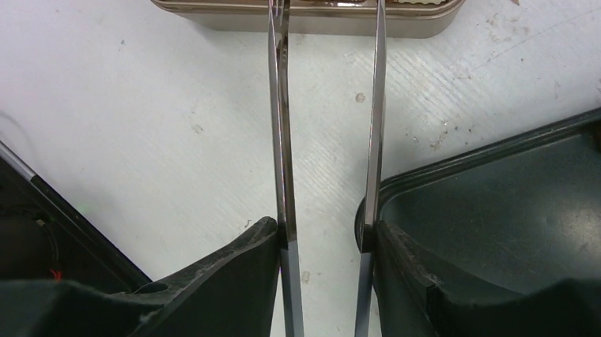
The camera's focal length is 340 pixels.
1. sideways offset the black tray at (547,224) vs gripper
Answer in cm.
right: 15.0
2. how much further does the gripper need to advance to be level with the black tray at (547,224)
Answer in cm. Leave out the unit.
4.6
